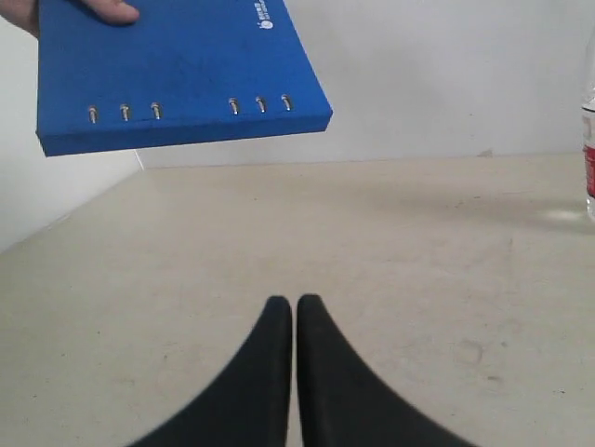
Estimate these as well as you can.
Query: How far is the spot at (84,284) from me, looking through this camera, in mm?
Result: It's 689 mm away.
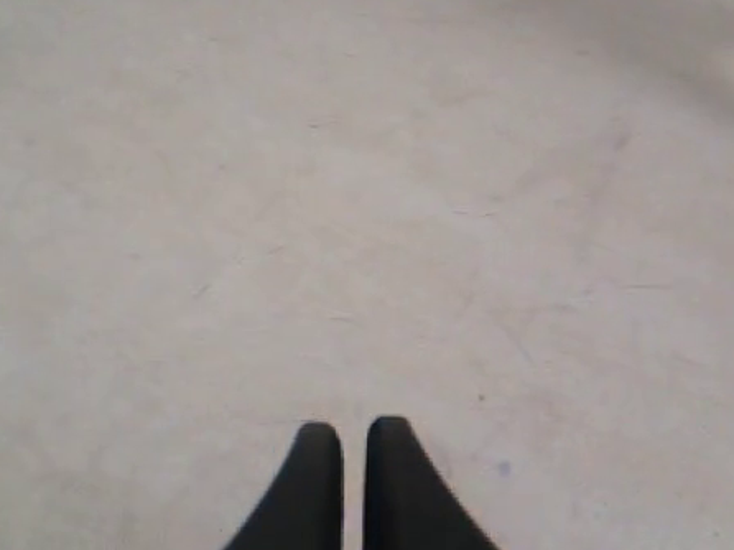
Query: How far is the spot at (581,499) from me, looking through this camera, in mm?
Result: It's 262 mm away.
